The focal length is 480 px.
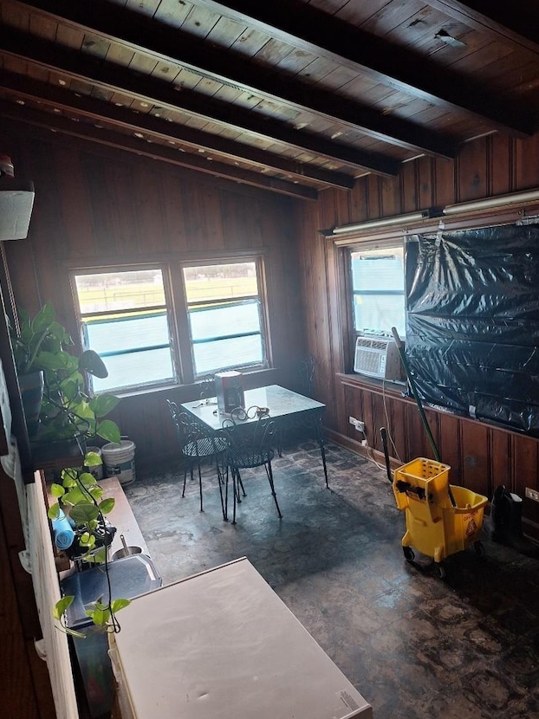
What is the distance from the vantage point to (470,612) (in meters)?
2.59

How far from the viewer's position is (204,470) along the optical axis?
4787 millimetres

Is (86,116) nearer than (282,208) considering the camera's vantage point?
Yes

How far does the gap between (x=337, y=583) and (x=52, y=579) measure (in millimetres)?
2485

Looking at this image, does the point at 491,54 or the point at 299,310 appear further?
the point at 299,310

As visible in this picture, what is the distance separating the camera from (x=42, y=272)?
4.33 metres

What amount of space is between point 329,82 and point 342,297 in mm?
2373

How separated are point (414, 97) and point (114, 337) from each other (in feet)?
11.0

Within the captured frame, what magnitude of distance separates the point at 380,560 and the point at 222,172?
357 cm

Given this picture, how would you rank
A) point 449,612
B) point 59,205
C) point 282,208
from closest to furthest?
point 449,612 → point 59,205 → point 282,208

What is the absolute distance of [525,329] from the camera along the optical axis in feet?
9.93

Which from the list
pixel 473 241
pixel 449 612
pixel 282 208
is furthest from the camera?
pixel 282 208

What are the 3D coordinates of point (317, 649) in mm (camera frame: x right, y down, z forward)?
(119, 717, 1187)

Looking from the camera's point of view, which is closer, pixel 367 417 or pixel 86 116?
pixel 86 116

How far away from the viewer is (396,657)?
2342 millimetres

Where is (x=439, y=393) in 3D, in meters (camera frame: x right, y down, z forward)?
(1.32, 0.27, 3.74)

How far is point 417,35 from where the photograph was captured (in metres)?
2.11

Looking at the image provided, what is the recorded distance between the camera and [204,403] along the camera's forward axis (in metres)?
4.43

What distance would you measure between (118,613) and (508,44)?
257 centimetres

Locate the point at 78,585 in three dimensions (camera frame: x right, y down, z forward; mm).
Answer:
(-815, 962, 2043)

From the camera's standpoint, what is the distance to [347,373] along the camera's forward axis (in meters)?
4.95

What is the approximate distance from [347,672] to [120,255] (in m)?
3.86

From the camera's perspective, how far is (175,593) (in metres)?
1.41
